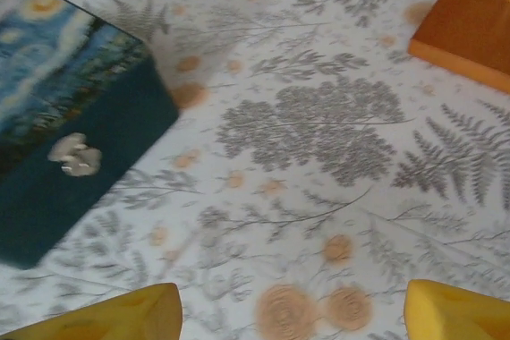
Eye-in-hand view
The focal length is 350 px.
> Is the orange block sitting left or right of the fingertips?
right
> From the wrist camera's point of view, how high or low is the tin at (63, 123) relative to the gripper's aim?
up by 0.006 m
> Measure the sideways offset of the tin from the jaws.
left by 0.140 m
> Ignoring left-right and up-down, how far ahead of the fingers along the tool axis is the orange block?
approximately 0.271 m
